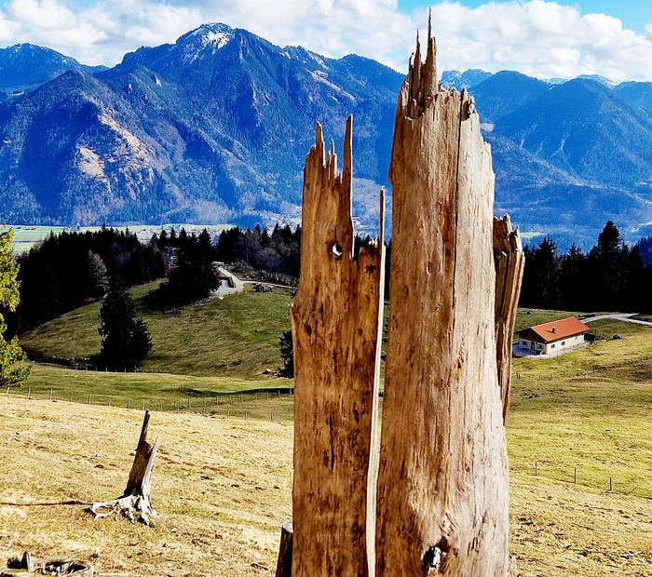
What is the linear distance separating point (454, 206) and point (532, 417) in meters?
47.6

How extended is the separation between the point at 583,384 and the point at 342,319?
61.0m

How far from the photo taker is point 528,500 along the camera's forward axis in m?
28.8

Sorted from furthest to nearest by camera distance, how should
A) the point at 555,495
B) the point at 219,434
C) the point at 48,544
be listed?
the point at 219,434 > the point at 555,495 > the point at 48,544

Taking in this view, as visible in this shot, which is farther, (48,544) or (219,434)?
(219,434)

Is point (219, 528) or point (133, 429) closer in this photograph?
point (219, 528)

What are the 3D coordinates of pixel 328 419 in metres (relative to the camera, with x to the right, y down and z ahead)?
(0.03, 1.54, 7.10)

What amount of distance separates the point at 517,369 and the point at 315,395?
237 feet

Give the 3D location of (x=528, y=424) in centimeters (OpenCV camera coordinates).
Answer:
(1595, 1074, 4762)

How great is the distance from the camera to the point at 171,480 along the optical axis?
24609mm

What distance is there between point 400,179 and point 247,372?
72343 mm

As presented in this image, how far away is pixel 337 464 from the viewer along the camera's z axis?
7043 mm

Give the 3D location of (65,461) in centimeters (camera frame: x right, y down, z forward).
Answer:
(-1054, 699, 2448)

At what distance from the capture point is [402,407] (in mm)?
6672

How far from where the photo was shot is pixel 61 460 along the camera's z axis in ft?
80.2

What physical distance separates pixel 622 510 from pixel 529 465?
8267mm

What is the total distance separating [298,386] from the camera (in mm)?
7383

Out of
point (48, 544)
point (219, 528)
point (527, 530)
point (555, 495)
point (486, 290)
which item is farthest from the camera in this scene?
point (555, 495)

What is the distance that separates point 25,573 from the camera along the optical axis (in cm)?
1191

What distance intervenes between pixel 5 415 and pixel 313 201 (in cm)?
3033

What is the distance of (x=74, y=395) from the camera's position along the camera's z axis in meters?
53.2

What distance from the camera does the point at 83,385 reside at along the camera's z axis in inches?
2288

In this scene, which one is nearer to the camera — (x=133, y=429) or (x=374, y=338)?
(x=374, y=338)
